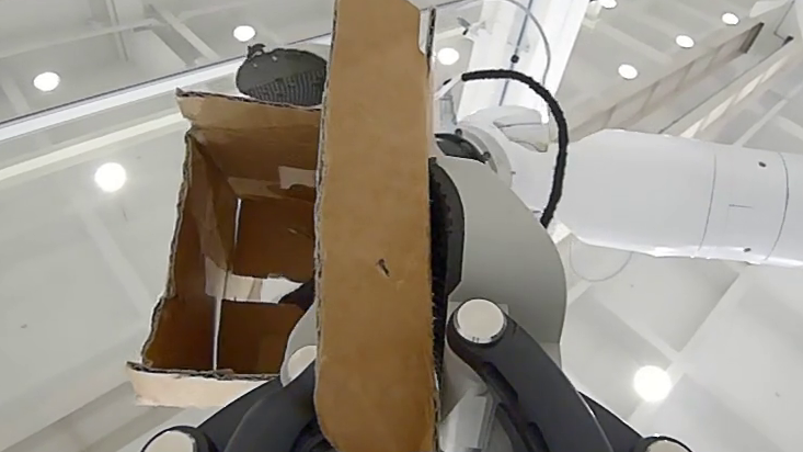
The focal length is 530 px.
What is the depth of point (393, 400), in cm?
8.1
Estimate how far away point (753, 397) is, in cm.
361.9
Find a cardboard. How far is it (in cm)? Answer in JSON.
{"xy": [376, 375], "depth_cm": 8.1}
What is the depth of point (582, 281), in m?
4.01
